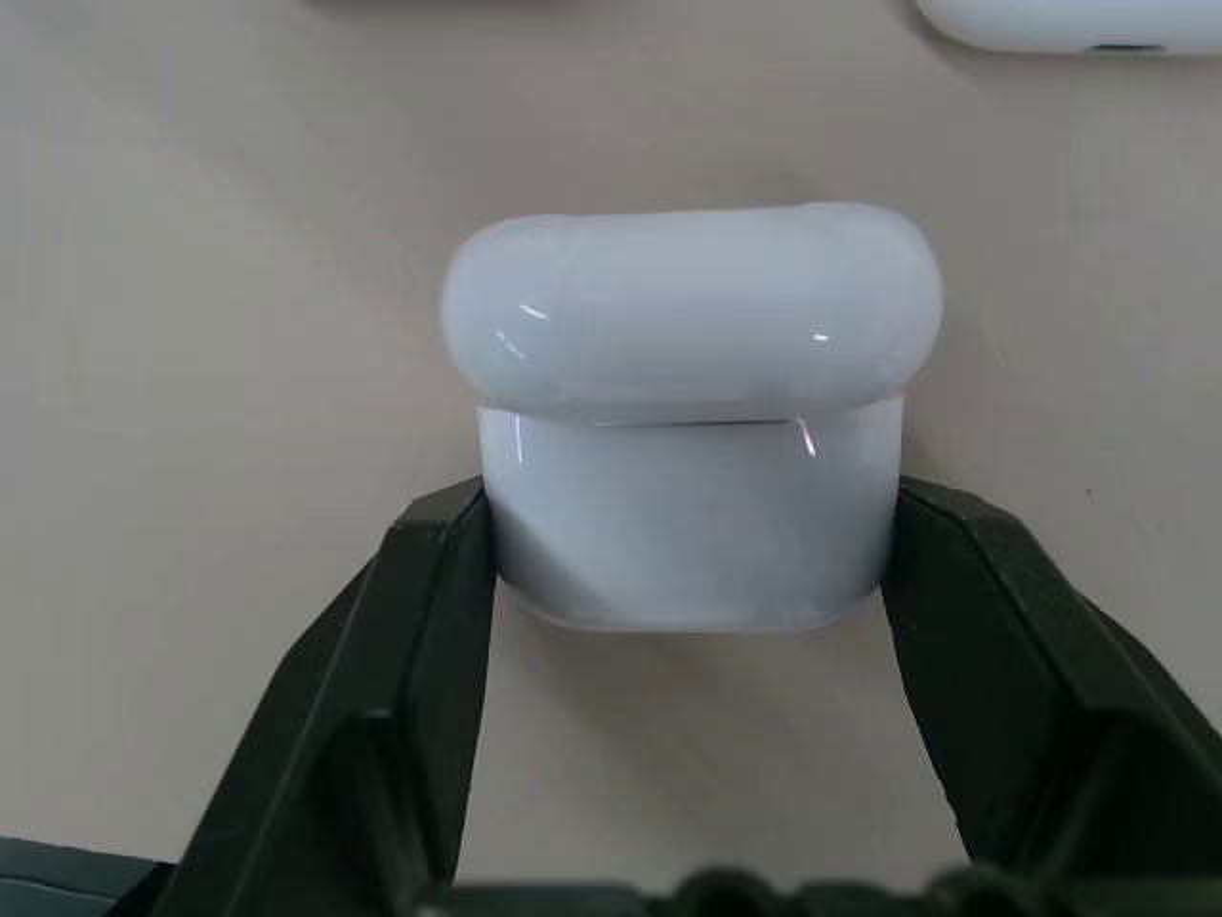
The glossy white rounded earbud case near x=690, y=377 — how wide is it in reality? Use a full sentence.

The glossy white rounded earbud case near x=690, y=377 measures 4.7 centimeters across.

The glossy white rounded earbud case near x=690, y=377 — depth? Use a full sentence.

The glossy white rounded earbud case near x=690, y=377 sits 7.2 centimeters from the camera.

